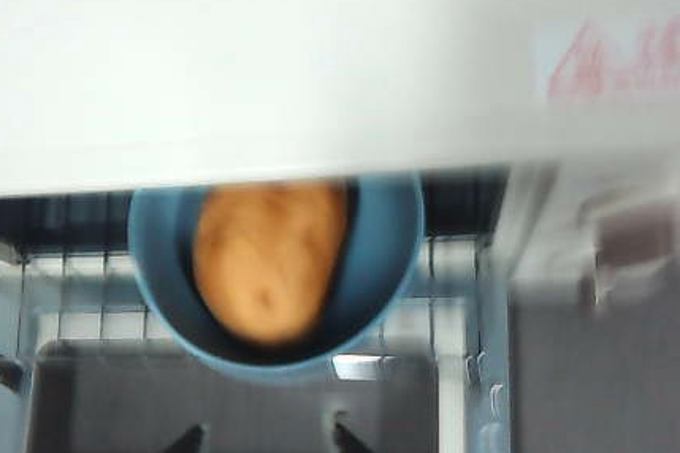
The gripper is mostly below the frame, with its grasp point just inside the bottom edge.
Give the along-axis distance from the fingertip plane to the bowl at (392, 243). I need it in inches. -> 6.8
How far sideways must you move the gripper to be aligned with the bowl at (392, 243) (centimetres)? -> 5.0 right
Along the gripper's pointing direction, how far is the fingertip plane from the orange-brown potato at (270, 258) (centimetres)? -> 16.1
